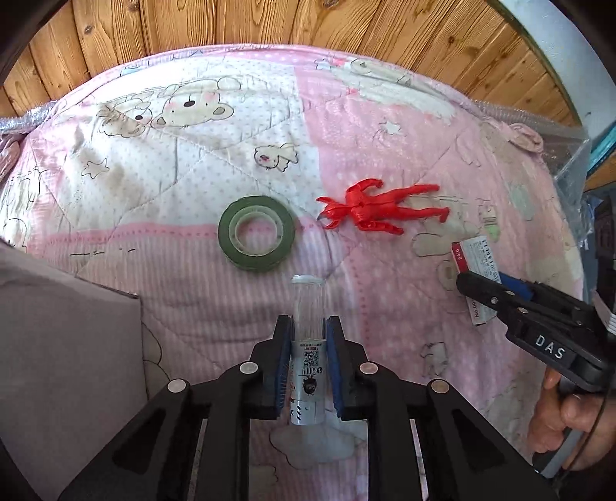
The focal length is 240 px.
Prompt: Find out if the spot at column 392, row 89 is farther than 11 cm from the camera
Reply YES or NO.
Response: YES

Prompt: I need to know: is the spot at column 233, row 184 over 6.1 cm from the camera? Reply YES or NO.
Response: YES

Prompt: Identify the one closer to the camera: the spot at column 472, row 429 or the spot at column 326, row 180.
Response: spot at column 472, row 429

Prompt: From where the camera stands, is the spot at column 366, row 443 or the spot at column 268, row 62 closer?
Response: spot at column 366, row 443

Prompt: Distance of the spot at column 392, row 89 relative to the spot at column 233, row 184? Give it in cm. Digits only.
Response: 25.1

